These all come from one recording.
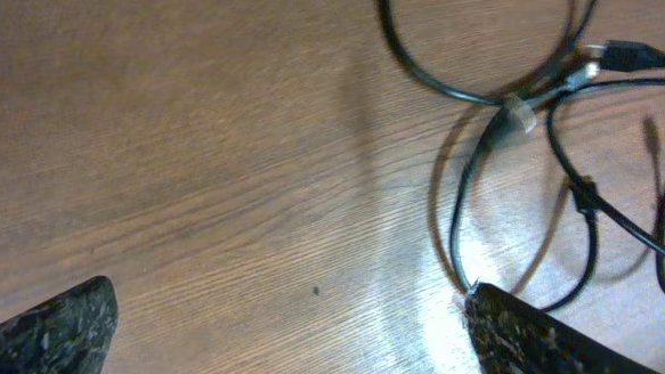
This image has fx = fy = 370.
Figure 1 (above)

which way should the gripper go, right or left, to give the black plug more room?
Left
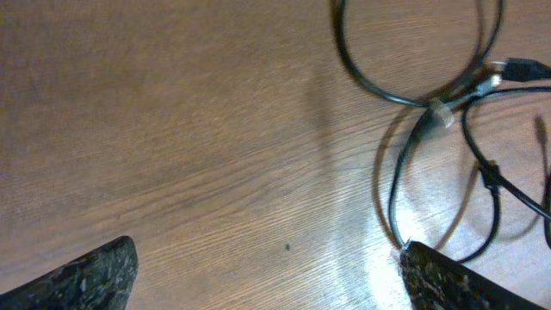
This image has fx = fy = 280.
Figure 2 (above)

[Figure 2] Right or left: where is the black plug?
Right
